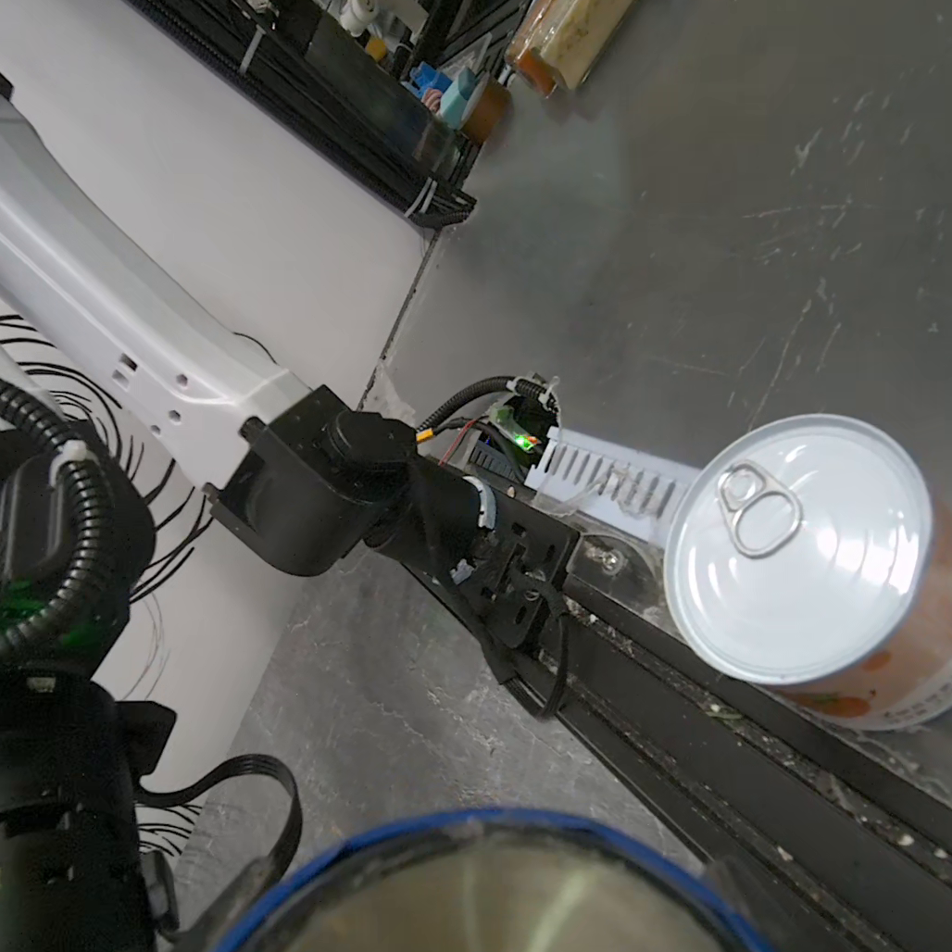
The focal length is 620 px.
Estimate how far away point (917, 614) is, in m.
0.154
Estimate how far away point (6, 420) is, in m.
0.212
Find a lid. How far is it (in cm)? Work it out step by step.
Pixel: (799, 542)
Endpoints: (751, 681), (841, 417)
Span in the image = √((841 − 751)² + (681 − 417)²) = 279 px
True span ≈ 7.5 cm
Depth = focal length × true span ÷ span in the image = 620 × 7.5 ÷ 279 = 16.7 cm
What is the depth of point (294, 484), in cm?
31.0
